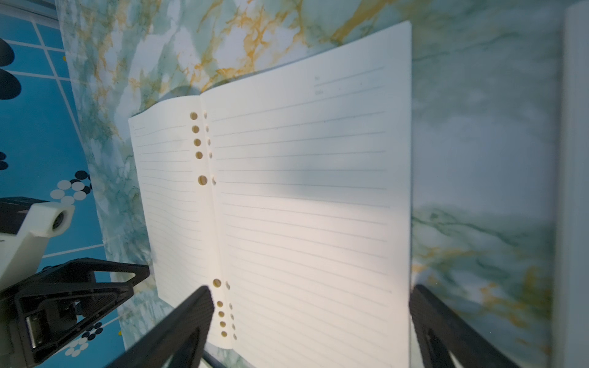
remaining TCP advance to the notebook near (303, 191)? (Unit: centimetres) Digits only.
4.5
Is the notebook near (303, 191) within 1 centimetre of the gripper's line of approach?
no
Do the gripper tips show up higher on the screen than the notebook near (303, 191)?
no
